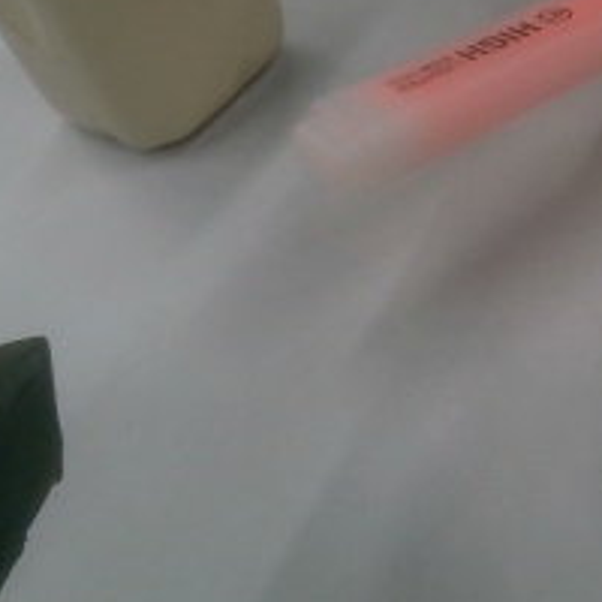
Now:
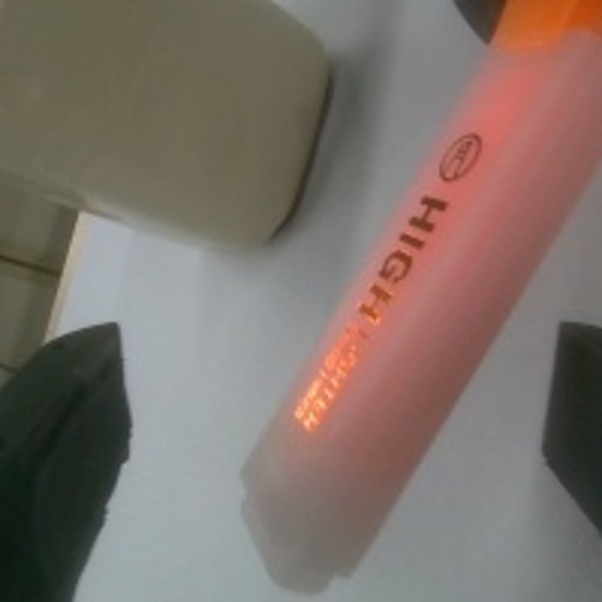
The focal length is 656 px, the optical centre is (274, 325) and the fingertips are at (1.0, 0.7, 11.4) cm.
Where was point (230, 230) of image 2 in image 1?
[137, 114]
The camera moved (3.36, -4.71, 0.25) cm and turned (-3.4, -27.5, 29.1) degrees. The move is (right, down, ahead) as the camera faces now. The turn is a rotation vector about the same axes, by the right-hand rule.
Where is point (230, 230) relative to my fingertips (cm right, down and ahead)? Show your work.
In image 1: (137, 114)
Lens distortion: small
With the camera's turn undone = (137, 114) rotated by (3.4, 27.5, -29.1) degrees = (348, 91)
Shift in y = 91 - 230 = -139 px
Pixels from centre = 91 - 325 = -234 px
Depth = (focal length · move down - pixels from centre · move ahead) / shift = (656 · (-4.71) - (-234) · 0.25) / (-139) = (-3089.76 - (-58.5)) / (-139) = -3031.26 / (-139) = 21.8 cm
Right of the camera = (x - centre x) · depth / focal length = (230 - 274) · 21.8 / 656 = -1.5 cm
Down from the camera = (y - centre y) · depth / focal length = (230 - 325) · 21.8 / 656 = -3.2 cm
From the fingertips = (right, down, depth) - fingertips = (-1.5, -3.2, 21.8) - (1.0, 0.7, 11.4) = (-2.5, -3.9, 10.4) cm
Between the fingers? no
